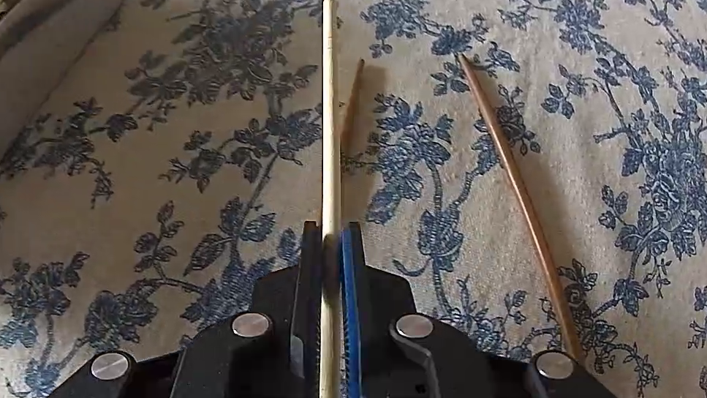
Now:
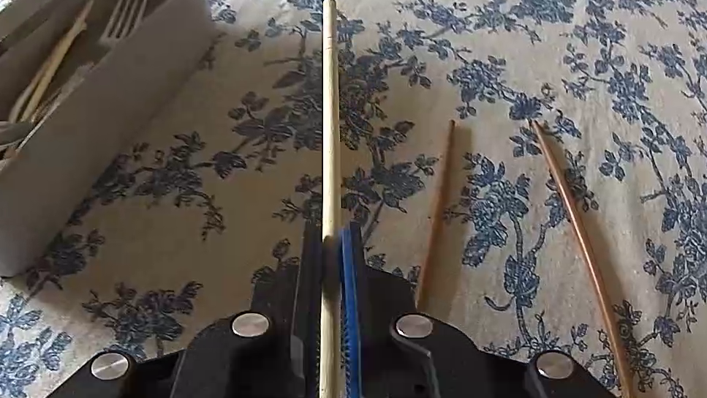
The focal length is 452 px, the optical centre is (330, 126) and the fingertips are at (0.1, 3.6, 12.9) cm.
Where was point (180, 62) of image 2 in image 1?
[86, 30]
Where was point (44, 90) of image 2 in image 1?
out of view
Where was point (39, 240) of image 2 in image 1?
out of view
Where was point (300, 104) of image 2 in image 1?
[198, 58]
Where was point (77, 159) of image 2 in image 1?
out of view
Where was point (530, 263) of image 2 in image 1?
[451, 218]
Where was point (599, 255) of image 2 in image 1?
[540, 207]
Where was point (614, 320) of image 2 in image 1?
[560, 286]
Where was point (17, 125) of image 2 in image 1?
out of view
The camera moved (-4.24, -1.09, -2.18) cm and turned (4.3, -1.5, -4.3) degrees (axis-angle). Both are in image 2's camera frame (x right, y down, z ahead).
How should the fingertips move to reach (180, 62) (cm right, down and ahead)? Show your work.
In image 1: (86, 30)
Lens distortion: too large to triangulate
Depth by eye ≈ 24.8 cm
Right of the camera ≈ -8.6 cm
Down from the camera ≈ -3.7 cm
From the fingertips = (right, down, depth) − fingertips = (-8.6, -3.7, 24.8) − (0.1, 3.6, 12.9) = (-8.7, -7.3, 11.9) cm
Would closing now pinch that exact spot? no
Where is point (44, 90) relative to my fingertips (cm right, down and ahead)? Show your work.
In image 1: out of view, so can't triangulate
Depth by eye ≈ 24.1 cm
Right of the camera ≈ -18.0 cm
Down from the camera ≈ -2.3 cm
From the fingertips = (right, down, depth) − fingertips = (-18.0, -2.3, 24.1) − (0.1, 3.6, 12.9) = (-18.1, -5.9, 11.2) cm
Would closing now pinch that exact spot? no
